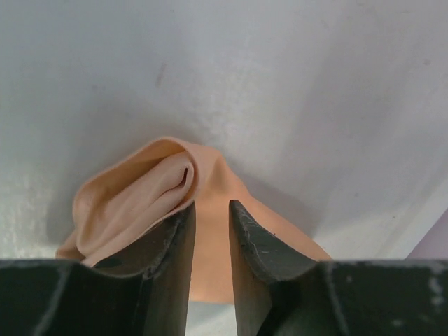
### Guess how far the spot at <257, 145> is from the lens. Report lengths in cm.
17.6 cm.

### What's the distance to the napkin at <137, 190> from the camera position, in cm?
12.9 cm.

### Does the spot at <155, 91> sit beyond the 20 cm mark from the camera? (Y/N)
N.

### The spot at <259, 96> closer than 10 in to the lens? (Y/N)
Y.

